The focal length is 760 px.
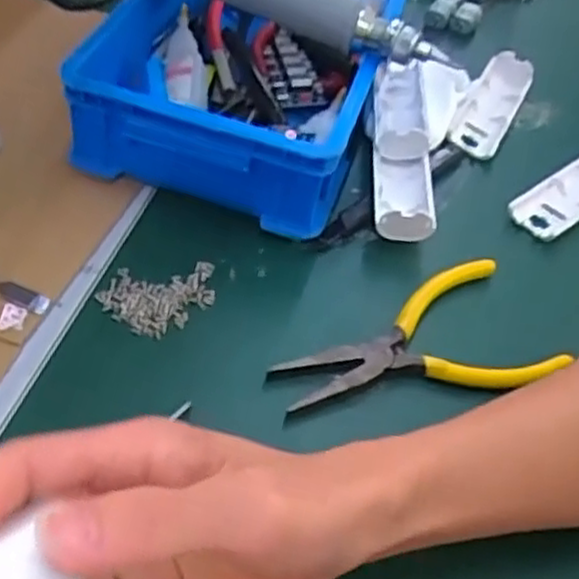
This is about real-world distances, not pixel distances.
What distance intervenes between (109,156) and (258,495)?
0.279 metres

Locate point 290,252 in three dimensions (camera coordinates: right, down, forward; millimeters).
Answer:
(0, -21, 437)

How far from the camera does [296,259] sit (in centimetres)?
43.8

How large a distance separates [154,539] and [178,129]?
0.852 ft

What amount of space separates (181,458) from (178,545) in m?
0.030

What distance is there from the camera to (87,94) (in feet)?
1.356

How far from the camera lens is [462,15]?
62.3cm

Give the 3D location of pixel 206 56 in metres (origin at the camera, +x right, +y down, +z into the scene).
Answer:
(-0.058, -0.161, 0.518)

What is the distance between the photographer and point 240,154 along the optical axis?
41.3 cm

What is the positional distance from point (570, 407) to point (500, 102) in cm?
31.0

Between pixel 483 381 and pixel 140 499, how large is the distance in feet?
0.750

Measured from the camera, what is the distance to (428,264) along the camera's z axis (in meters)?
0.451

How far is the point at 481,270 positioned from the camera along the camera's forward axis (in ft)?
1.456

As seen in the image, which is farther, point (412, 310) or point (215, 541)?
point (412, 310)

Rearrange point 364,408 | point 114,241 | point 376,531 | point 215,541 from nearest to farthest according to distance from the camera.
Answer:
1. point 215,541
2. point 376,531
3. point 364,408
4. point 114,241

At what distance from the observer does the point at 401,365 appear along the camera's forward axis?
0.395 m

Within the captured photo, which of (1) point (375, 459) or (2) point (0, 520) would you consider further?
(1) point (375, 459)

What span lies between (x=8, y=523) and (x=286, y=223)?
0.263 m

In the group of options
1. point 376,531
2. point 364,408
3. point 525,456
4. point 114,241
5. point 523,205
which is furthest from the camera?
point 523,205

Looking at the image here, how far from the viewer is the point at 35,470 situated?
8.85 inches

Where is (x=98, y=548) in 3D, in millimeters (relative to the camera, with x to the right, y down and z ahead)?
(-52, 71, 203)

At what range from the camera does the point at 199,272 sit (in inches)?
16.80

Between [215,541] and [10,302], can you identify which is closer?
[215,541]
